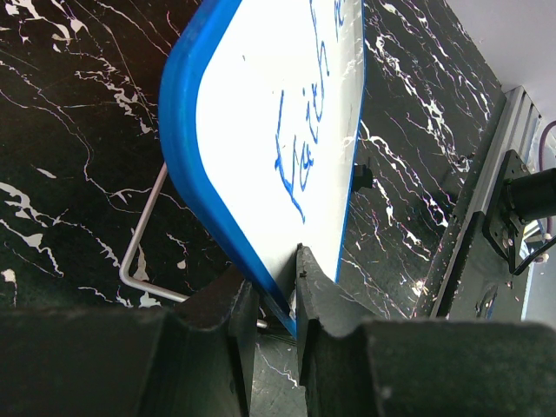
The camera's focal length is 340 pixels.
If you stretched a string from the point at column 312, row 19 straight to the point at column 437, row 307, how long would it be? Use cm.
32 cm

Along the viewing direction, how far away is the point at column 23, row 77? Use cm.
20 cm

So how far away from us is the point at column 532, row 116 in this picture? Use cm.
64 cm

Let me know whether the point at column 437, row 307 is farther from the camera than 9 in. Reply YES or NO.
YES

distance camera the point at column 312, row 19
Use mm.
146 mm

